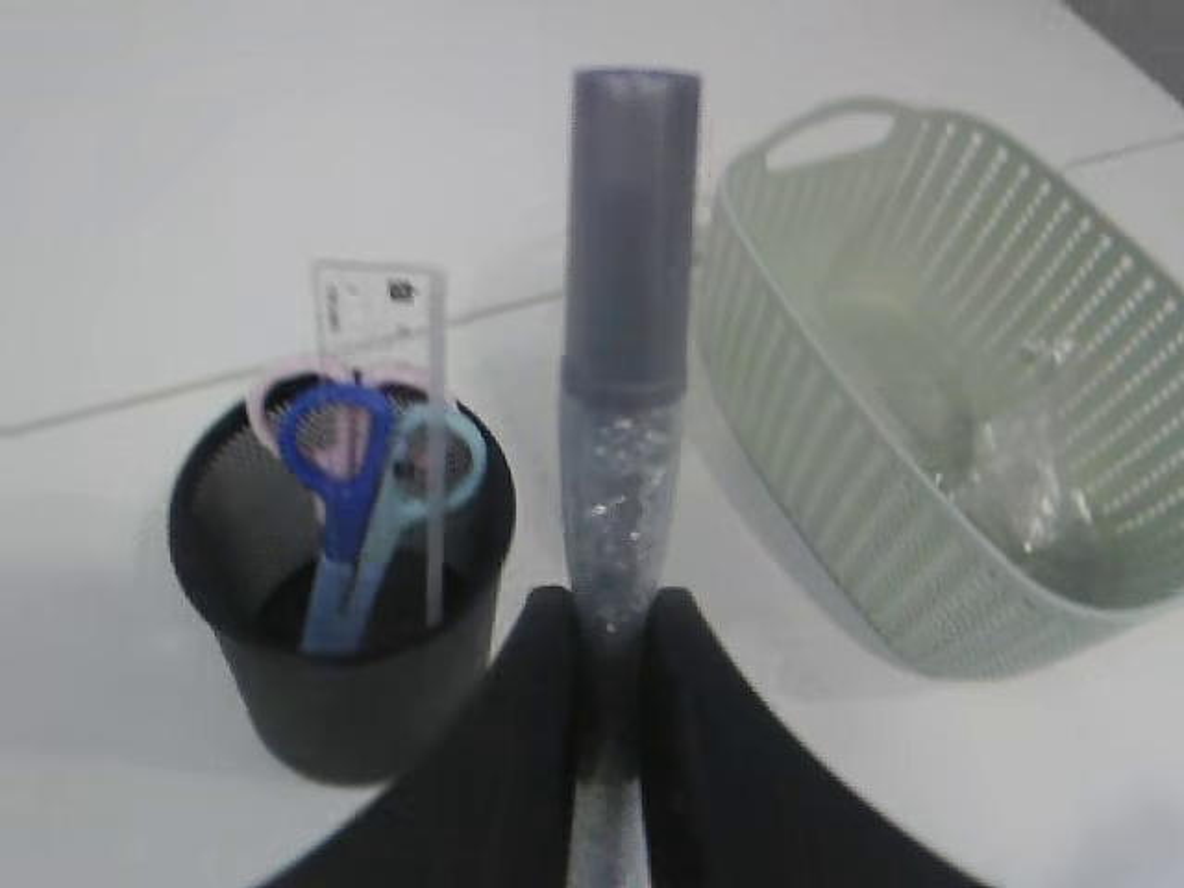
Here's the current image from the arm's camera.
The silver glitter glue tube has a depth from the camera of 8.3 centimetres.
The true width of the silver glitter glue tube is 1.3 centimetres.
